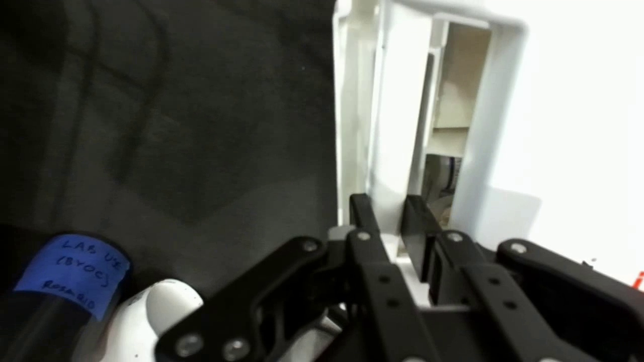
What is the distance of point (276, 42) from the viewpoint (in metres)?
0.187

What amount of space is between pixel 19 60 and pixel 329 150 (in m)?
0.170

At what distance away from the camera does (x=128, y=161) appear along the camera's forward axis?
228mm

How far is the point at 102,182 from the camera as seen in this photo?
0.237 meters

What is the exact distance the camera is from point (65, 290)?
224mm

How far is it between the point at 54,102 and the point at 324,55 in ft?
0.499

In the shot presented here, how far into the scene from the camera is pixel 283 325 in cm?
10.5

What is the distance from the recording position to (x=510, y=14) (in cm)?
12.4

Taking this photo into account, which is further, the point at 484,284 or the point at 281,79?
the point at 281,79

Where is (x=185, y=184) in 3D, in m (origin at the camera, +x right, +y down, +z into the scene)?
(-0.088, 0.002, 0.238)

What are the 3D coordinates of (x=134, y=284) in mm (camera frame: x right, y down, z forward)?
(-148, 81, 290)

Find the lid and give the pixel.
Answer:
[578,126]

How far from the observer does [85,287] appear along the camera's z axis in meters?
0.233

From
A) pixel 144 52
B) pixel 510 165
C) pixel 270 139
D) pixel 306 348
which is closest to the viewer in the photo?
pixel 510 165

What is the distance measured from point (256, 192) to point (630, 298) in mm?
193

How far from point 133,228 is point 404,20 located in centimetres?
22.6

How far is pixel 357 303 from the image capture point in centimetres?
9.8

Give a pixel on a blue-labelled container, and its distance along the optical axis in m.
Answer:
(76, 276), 0.232 m

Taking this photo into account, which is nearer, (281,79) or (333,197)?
(281,79)
